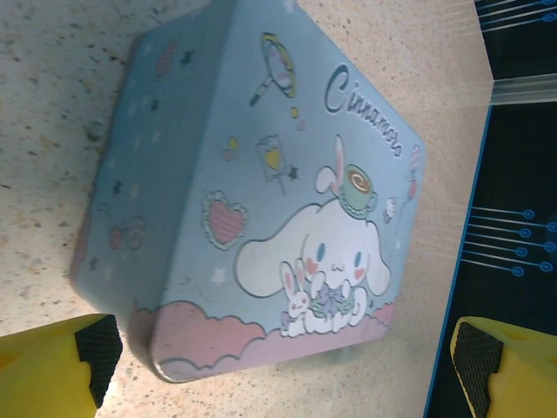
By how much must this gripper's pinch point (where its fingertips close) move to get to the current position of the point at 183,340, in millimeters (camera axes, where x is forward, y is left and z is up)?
(8, 30, -5)

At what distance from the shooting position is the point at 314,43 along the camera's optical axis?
0.13m

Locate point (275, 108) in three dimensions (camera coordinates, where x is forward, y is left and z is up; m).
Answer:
(0.116, 0.001, 0.034)

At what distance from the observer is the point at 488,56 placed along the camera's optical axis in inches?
25.44

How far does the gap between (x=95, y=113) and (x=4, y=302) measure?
0.08m

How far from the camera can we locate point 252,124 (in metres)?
0.11

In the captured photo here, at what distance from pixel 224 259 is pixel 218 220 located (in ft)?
0.04

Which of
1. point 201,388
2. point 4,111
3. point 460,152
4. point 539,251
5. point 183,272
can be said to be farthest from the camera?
point 539,251

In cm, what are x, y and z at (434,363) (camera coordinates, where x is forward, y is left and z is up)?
(61.4, -28.6, -28.3)

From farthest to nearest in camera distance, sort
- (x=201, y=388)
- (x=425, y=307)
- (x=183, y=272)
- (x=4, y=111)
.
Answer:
1. (x=425, y=307)
2. (x=201, y=388)
3. (x=4, y=111)
4. (x=183, y=272)

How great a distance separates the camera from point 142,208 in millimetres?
113

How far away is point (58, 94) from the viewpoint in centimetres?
13.1

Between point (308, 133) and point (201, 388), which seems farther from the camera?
point (201, 388)

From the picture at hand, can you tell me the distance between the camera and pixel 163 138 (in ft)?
0.37

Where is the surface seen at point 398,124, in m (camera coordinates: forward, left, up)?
(0.187, -0.066, 0.047)

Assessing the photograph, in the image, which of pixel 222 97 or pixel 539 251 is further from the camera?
pixel 539 251

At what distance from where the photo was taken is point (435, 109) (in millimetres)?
444

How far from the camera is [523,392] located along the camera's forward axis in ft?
0.22

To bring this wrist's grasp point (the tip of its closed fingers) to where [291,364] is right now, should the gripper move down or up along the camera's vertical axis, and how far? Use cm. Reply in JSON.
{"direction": "down", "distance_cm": 9.1}

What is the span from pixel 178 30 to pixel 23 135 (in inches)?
2.74

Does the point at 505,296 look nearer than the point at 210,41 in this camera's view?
No

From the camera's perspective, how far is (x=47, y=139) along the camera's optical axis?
0.13 m

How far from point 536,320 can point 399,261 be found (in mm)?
550

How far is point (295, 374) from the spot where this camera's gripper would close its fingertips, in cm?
21.2

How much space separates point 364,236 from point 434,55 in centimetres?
35.5

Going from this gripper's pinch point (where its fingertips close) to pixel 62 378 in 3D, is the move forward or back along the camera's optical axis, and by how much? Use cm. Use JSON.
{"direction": "back", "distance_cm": 2.0}

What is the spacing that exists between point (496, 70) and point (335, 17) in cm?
59.3
